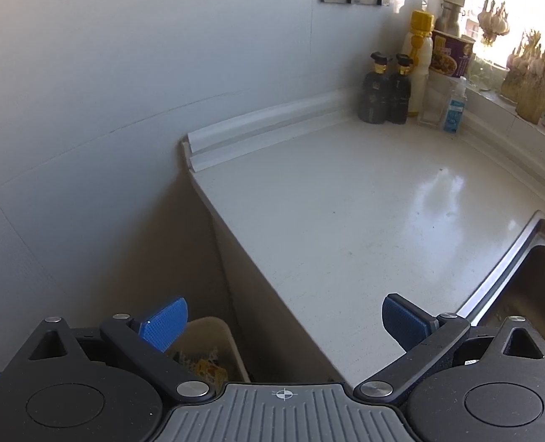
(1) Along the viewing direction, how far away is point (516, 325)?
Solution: about 0.068 m
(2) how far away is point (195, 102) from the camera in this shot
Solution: about 0.437 m
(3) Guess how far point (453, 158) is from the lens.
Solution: about 0.527 m
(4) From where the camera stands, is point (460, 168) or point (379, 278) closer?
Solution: point (379, 278)
